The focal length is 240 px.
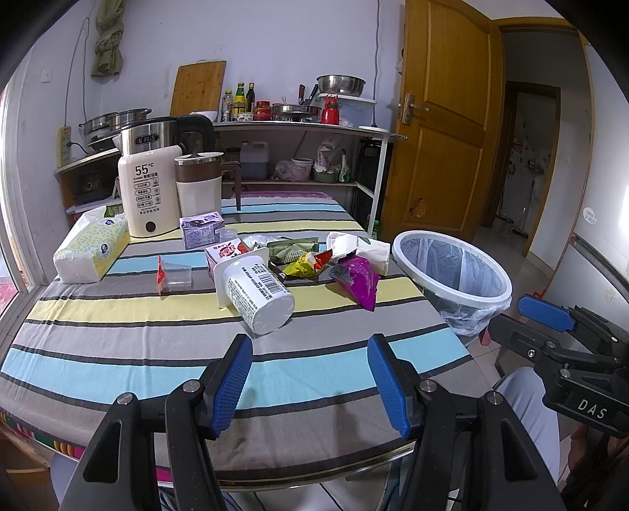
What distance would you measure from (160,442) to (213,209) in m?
0.37

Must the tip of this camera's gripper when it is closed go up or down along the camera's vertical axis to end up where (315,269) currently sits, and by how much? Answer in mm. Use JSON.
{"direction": "up", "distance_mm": 41}

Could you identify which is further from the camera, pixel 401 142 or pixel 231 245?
pixel 401 142

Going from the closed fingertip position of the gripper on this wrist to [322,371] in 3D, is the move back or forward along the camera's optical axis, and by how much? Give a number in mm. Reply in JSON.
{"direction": "forward", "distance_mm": 63}

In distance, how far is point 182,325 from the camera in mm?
219

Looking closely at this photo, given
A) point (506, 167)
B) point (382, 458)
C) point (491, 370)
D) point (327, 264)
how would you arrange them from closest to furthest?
point (382, 458) → point (327, 264) → point (491, 370) → point (506, 167)

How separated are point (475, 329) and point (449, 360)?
0.445 feet

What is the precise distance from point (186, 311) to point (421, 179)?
1384 millimetres

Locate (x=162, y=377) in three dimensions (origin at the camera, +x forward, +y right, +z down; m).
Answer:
(0.165, -0.127, 0.088)

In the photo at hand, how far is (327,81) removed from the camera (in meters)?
0.96

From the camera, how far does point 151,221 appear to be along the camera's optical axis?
365 mm

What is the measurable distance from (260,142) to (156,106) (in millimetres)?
754

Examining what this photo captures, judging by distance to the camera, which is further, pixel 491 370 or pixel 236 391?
pixel 491 370

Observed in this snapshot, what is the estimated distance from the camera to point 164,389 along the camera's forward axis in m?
0.15

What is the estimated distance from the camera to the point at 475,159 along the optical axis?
116.4cm

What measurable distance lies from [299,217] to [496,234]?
285.4cm

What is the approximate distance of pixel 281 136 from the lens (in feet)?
4.14

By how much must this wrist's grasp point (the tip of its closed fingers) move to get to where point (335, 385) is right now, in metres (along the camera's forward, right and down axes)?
(0.052, 0.020, 0.055)

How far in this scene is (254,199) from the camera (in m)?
0.56

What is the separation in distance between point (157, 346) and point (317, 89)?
1.50 m

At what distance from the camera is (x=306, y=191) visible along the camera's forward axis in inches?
52.59

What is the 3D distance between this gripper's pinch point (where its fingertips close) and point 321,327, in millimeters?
109

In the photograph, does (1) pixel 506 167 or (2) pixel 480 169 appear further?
(1) pixel 506 167

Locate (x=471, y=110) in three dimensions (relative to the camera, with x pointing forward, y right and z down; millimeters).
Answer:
(967, 975, -1001)

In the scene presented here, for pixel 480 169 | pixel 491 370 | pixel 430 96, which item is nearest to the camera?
pixel 491 370

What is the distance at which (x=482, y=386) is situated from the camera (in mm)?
176

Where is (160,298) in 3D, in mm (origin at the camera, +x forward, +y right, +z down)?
(247, -179, 28)
